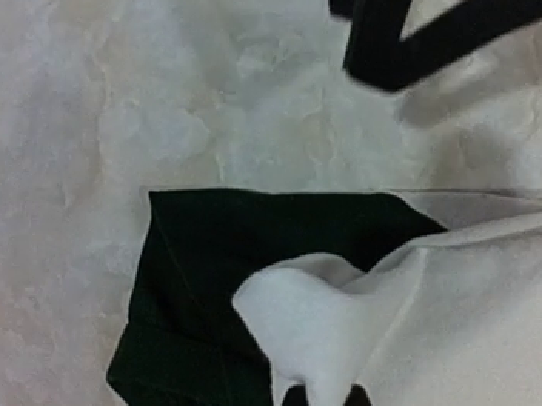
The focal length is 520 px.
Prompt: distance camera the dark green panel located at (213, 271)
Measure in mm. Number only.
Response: 219

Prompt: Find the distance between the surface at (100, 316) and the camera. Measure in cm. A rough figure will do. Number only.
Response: 23

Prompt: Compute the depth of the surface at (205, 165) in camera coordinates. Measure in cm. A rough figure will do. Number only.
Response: 23

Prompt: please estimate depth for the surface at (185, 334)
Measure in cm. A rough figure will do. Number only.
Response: 22

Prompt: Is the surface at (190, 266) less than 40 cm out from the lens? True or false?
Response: true

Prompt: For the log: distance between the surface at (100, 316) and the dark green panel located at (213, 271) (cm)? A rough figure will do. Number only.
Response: 6

